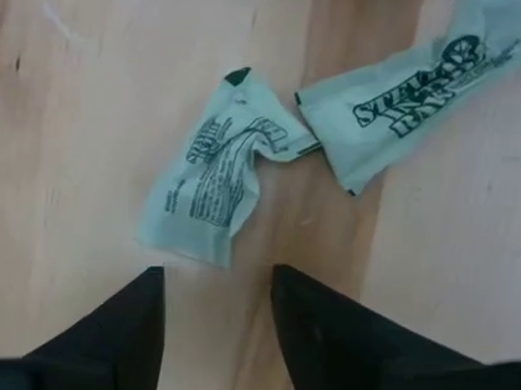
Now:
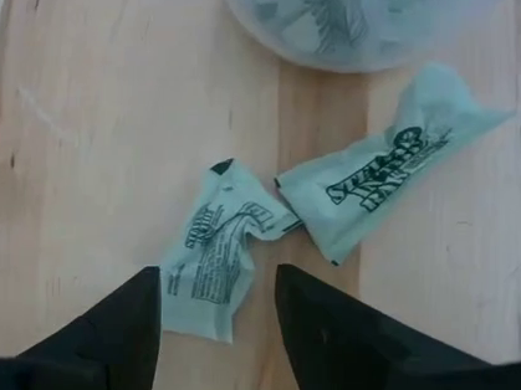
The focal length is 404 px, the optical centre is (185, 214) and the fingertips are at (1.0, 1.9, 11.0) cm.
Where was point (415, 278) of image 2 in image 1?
[444, 218]
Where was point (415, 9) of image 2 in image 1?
out of view
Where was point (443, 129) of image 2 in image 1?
[507, 42]
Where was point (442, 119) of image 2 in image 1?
[508, 29]
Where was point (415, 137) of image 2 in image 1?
[470, 49]
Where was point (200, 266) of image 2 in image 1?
[201, 183]
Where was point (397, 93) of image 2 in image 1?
out of view
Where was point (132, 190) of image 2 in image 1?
[138, 100]
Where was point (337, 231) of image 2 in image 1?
[359, 158]
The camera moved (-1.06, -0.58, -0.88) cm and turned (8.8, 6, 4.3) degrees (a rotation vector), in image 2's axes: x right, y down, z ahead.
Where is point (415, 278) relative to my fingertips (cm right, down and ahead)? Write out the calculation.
Match in image 1: (444, 218)
Lens distortion: small
With the camera's turn undone = (444, 218) rotated by (-8.8, -6, -4.3) degrees = (392, 261)
Parallax in x = 392 - 415 = -23 px
Pixels from centre = 392 - 185 = 207 px
Depth = (focal length · move right - pixels from centre · move ahead) / parallax = (404 · (-1.06) - 207 · (-0.88)) / (-23) = (-428.24 - (-182.16)) / (-23) = -246.08 / (-23) = 10.7 cm
Right of the camera = (x - centre x) · depth / focal length = (415 - 185) · 10.7 / 404 = 6.1 cm
Down from the camera = (y - centre y) · depth / focal length = (278 - 214) · 10.7 / 404 = 1.7 cm
Offset = (right, down, depth) - fingertips = (6.1, 1.7, 10.7) - (1.0, 1.9, 11.0) = (5.1, -0.2, -0.3) cm
Would closing now pinch that exact spot? no
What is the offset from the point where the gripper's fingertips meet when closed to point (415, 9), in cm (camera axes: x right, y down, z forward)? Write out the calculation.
Match in image 1: out of view, so can't triangulate
Depth ≈ 11.7 cm
Right of the camera ≈ 6.8 cm
Down from the camera ≈ -6.0 cm
Offset = (right, down, depth) - fingertips = (6.8, -6.0, 11.7) - (1.0, 1.9, 11.0) = (5.8, -7.9, 0.7) cm
Would closing now pinch that exact spot? no
